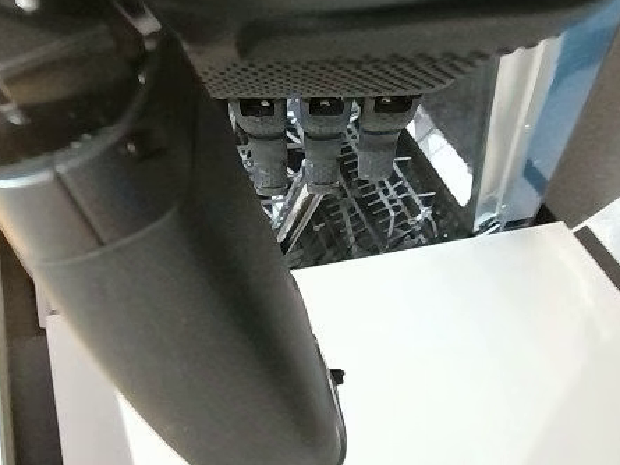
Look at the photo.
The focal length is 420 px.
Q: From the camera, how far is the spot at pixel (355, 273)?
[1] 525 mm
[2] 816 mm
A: [1]
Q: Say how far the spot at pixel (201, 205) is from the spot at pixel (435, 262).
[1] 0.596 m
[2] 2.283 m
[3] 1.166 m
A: [1]
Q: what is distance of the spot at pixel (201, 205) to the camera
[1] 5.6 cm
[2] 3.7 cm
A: [1]
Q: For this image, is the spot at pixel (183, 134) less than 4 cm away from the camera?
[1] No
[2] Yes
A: [1]
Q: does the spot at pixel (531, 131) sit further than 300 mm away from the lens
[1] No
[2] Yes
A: [2]
